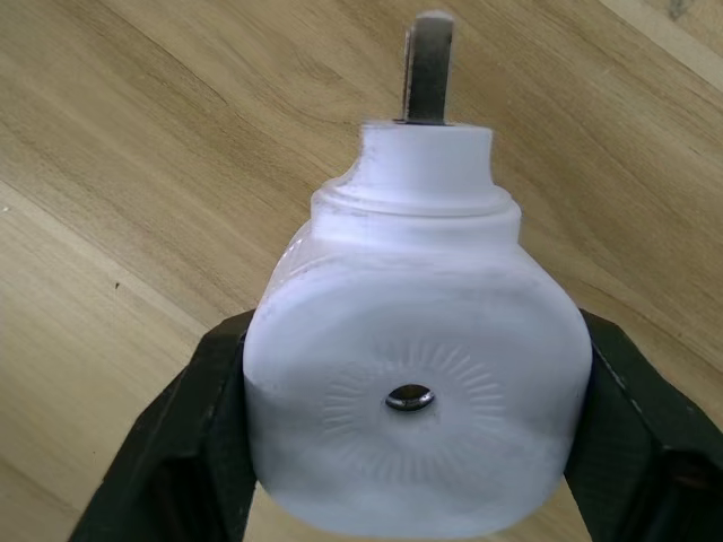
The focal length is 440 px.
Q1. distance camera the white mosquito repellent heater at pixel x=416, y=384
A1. approximately 6.8 centimeters

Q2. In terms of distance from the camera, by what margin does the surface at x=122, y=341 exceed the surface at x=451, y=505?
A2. approximately 4.7 centimeters

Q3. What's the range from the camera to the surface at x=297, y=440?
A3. approximately 7.1 centimeters

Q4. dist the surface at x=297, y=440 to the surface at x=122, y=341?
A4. approximately 7.7 centimeters

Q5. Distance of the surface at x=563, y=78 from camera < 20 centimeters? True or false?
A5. true

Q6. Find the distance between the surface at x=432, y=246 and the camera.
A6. approximately 6.5 centimeters

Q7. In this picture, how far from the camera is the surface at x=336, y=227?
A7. approximately 6.9 centimeters

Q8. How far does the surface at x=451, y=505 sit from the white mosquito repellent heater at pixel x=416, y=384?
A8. approximately 2.5 centimeters

